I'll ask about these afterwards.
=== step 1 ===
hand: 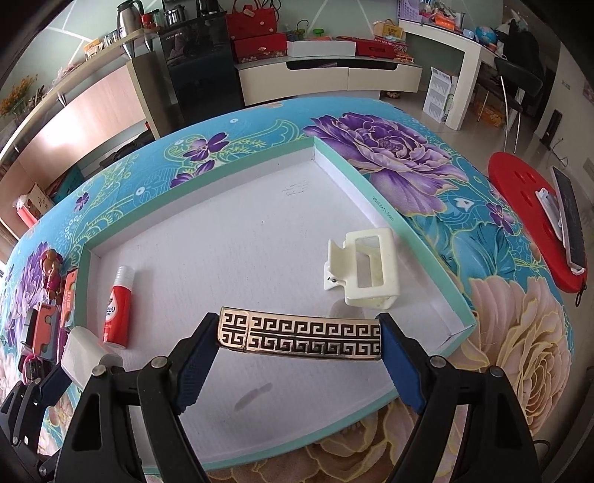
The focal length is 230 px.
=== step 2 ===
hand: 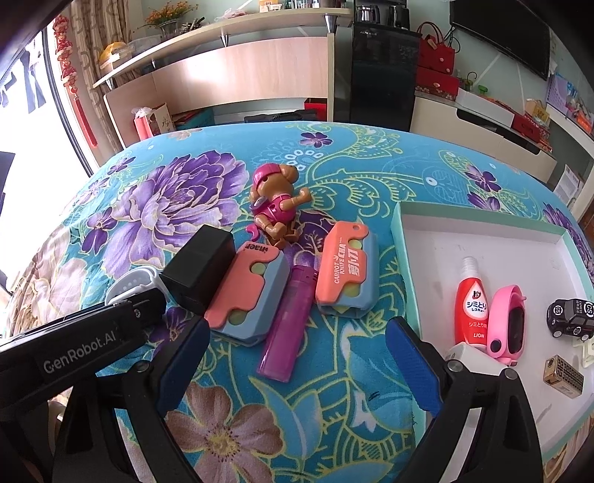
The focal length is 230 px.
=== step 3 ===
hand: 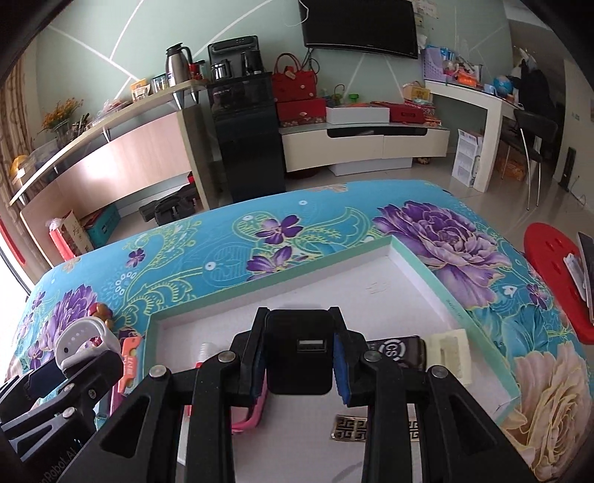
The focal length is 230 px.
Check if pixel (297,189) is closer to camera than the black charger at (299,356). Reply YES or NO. NO.
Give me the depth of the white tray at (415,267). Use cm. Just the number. 22.2
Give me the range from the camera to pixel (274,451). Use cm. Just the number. 12.6
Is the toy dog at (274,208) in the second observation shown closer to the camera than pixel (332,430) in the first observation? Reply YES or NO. NO.
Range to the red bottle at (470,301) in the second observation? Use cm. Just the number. 11.7
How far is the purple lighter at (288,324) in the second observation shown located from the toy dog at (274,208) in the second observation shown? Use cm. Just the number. 8.9
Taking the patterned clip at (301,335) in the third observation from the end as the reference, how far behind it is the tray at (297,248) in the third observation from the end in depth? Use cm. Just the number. 8.0
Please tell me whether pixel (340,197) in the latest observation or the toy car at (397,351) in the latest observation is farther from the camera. pixel (340,197) in the latest observation
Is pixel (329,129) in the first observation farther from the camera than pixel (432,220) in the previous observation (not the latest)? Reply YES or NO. YES.
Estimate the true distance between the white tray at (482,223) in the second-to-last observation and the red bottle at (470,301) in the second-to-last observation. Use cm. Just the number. 10.0
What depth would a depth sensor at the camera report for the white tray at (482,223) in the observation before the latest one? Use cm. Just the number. 16.4
